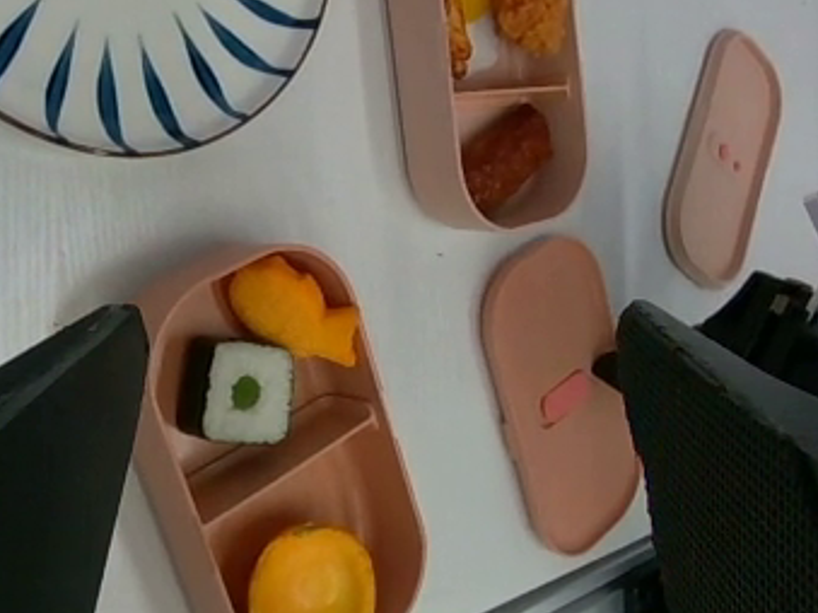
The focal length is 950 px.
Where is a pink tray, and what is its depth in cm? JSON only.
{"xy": [223, 498], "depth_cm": 38.2}
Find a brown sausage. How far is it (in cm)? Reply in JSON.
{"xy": [507, 153], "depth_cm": 50.0}
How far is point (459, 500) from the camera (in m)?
0.51
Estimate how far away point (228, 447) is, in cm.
40.6
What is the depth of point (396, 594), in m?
0.43
